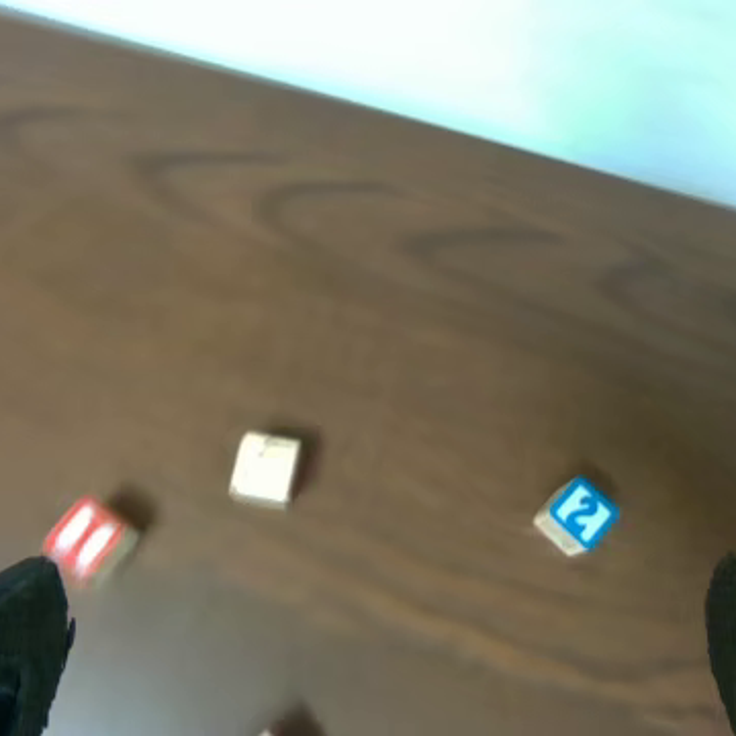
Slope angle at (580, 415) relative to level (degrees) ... 0
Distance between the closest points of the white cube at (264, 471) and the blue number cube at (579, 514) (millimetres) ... 136
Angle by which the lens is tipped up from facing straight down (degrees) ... 22
